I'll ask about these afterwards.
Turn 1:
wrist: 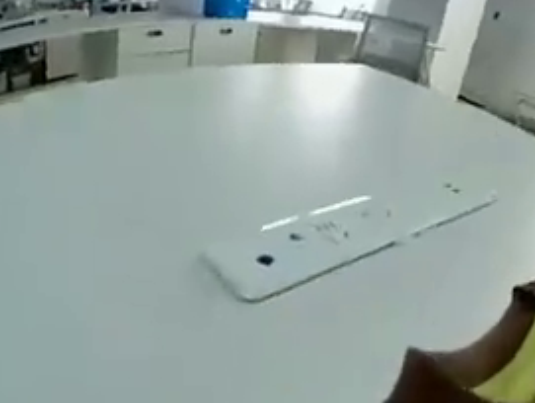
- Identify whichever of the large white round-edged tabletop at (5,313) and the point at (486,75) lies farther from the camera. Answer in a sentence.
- Of the large white round-edged tabletop at (5,313) and the point at (486,75), the one farther from the camera is the point at (486,75).
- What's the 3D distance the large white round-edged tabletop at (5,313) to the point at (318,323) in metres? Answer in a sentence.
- The distance from the large white round-edged tabletop at (5,313) to the point at (318,323) is 0.2m.
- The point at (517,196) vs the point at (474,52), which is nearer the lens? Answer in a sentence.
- For the point at (517,196) versus the point at (474,52), closer to the camera is the point at (517,196).
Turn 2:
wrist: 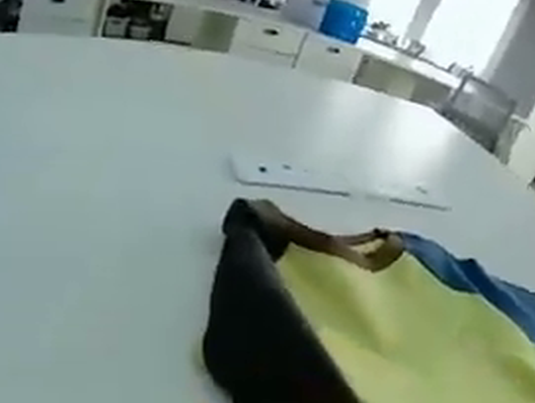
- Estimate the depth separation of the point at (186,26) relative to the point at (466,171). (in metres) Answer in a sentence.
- The depth of the point at (186,26) minus the depth of the point at (466,171) comes out to 3.9m.
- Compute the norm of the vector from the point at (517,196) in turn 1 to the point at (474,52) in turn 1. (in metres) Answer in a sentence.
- The Euclidean distance from the point at (517,196) in turn 1 to the point at (474,52) in turn 1 measures 5.1m.
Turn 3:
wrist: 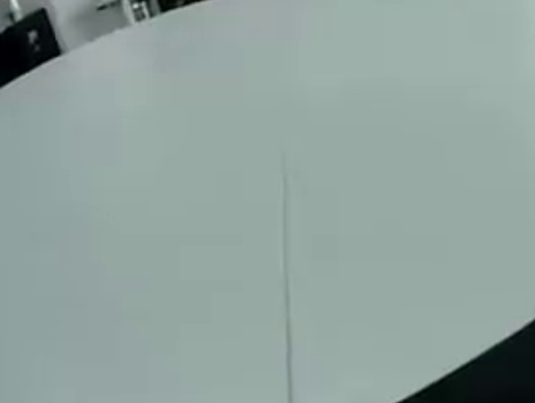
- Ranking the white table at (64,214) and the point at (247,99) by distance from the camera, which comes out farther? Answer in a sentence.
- Comparing how far the white table at (64,214) and the point at (247,99) are from the camera, the farther is the point at (247,99).
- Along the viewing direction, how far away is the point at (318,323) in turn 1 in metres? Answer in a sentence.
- Relative to the camera, the point at (318,323) in turn 1 sits at a depth of 0.2m.
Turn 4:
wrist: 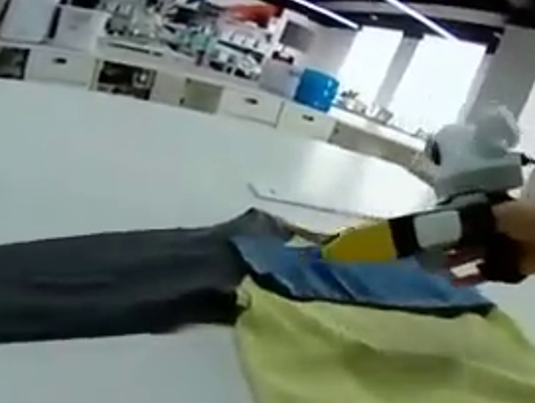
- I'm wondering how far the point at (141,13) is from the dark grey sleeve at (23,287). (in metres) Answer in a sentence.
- The real-world distance between the dark grey sleeve at (23,287) and the point at (141,13) is approximately 6.4m.
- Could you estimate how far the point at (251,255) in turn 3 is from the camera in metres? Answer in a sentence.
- The point at (251,255) in turn 3 is at a depth of 0.2m.
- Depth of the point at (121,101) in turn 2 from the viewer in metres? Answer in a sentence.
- Seen from the camera, the point at (121,101) in turn 2 lies at a depth of 0.5m.
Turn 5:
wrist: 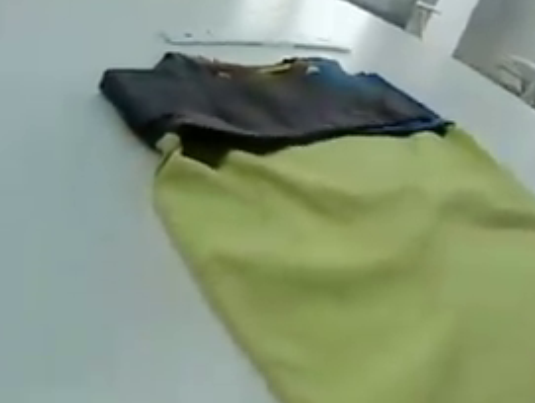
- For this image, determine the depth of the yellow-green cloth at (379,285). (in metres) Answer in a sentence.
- Judging by eye, the yellow-green cloth at (379,285) is 0.2m from the camera.
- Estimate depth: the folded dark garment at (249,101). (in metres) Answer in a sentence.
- The z-distance from the camera to the folded dark garment at (249,101) is 0.3m.
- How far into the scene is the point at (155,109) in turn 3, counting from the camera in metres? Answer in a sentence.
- The camera's distance to the point at (155,109) in turn 3 comes out to 0.4m.
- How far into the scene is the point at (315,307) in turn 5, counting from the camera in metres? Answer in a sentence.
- From the lens, the point at (315,307) in turn 5 is about 0.2m away.
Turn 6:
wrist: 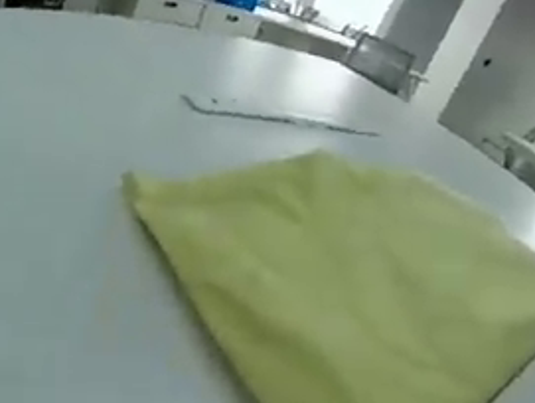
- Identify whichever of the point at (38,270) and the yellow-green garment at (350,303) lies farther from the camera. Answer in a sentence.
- Between the point at (38,270) and the yellow-green garment at (350,303), the one lying at greater depth is the yellow-green garment at (350,303).
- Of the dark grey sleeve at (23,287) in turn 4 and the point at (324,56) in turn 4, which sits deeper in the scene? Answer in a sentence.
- Between the dark grey sleeve at (23,287) in turn 4 and the point at (324,56) in turn 4, the more distant from the lens is the point at (324,56) in turn 4.
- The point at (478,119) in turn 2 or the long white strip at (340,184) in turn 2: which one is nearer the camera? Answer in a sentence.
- Between the point at (478,119) in turn 2 and the long white strip at (340,184) in turn 2, the one closer to the camera is the long white strip at (340,184) in turn 2.
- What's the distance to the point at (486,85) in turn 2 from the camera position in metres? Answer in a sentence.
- The range from the camera to the point at (486,85) in turn 2 is 2.7m.
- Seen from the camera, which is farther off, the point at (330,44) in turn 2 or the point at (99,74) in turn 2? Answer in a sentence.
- Between the point at (330,44) in turn 2 and the point at (99,74) in turn 2, the greater distance from the camera belongs to the point at (330,44) in turn 2.
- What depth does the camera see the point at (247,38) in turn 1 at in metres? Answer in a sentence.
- The image puts the point at (247,38) in turn 1 at a depth of 2.3m.
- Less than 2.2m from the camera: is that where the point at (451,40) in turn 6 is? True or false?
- false
